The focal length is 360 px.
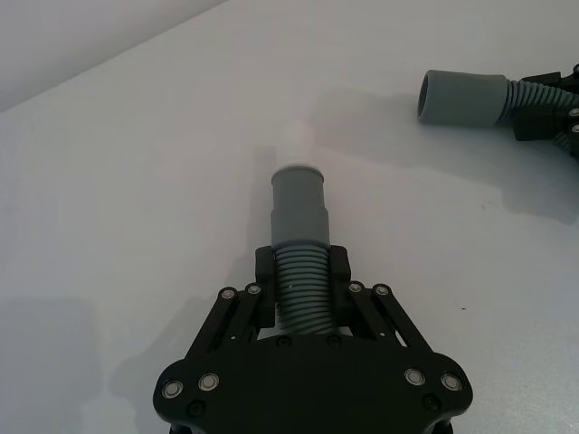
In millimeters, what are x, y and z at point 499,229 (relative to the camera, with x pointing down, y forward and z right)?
(6, 199, 119)

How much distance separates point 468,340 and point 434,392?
0.281ft

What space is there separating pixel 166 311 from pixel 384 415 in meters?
0.129

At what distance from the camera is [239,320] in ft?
0.447

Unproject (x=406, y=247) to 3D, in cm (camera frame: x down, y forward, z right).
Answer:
(1.5, 18.9, 6.3)

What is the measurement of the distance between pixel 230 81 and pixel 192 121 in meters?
0.043

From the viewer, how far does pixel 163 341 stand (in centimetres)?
17.8

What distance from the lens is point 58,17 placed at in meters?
0.257

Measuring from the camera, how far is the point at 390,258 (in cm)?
18.6

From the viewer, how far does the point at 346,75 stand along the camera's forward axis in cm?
24.9

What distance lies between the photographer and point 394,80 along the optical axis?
0.813 feet

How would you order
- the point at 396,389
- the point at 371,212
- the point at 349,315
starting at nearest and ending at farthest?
the point at 396,389 < the point at 349,315 < the point at 371,212

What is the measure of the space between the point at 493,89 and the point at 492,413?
0.557ft

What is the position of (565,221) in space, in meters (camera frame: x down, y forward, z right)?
(0.001, 0.205, 0.161)

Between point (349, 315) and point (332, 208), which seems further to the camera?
point (332, 208)

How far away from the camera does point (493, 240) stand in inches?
7.71

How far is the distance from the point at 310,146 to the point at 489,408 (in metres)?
0.165

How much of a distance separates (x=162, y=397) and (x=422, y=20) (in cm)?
31.2

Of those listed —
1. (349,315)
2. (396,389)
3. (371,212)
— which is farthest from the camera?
(371,212)

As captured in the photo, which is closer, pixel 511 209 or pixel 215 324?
pixel 215 324

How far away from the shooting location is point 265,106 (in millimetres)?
246

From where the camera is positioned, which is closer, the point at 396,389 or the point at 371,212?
the point at 396,389

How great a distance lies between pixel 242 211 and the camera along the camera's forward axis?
0.211 metres
